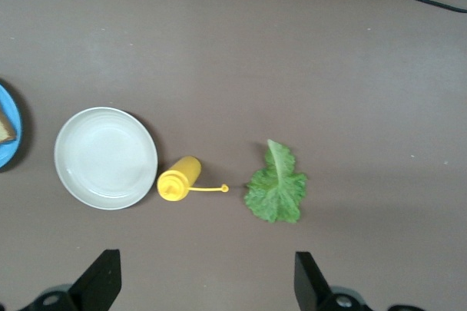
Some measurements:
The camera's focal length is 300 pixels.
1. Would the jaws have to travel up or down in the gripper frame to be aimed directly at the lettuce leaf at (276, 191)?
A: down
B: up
A: down
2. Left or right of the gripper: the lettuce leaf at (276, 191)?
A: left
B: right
B: right
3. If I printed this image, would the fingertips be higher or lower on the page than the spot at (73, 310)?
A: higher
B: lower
A: higher
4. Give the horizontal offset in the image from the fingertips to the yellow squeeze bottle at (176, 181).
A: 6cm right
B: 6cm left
B: 6cm left
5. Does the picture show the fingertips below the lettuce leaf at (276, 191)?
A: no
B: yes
B: yes
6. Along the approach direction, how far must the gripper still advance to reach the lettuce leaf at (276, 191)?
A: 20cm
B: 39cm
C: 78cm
B: 39cm
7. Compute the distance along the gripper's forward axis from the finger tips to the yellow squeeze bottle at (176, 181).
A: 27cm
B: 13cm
A: 27cm
